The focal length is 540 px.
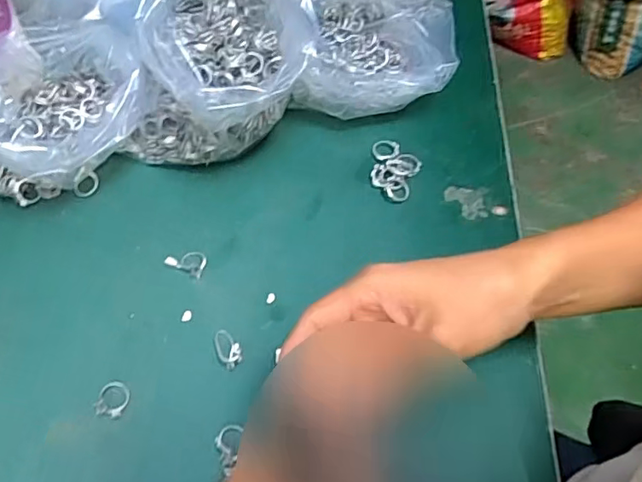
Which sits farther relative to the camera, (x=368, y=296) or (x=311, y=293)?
(x=311, y=293)

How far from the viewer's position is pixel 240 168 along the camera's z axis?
0.438m

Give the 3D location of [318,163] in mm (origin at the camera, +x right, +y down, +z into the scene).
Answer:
(-3, -66, 455)

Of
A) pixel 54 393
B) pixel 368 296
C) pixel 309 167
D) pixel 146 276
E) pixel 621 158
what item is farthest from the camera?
pixel 621 158

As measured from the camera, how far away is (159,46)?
371 millimetres

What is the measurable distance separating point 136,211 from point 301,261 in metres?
0.135

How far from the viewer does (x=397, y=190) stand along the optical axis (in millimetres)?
442

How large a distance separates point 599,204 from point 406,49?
3.504 feet

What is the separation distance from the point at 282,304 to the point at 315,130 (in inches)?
6.48

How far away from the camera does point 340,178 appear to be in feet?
1.476

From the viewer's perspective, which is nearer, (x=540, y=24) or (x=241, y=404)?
(x=241, y=404)

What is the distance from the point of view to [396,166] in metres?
0.451

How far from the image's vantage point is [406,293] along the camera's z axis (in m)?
0.285

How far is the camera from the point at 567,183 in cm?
143.4

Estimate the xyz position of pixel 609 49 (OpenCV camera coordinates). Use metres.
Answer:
(0.819, -0.558, 1.673)

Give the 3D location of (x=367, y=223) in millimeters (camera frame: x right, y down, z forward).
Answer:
(34, -14, 429)

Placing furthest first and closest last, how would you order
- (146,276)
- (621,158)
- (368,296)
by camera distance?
1. (621,158)
2. (146,276)
3. (368,296)

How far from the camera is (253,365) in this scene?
356mm

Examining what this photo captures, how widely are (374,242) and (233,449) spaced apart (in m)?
0.180

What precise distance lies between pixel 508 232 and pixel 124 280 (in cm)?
28.8

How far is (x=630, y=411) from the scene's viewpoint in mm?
591

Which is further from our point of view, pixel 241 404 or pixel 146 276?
pixel 146 276

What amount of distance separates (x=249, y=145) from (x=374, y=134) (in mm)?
112
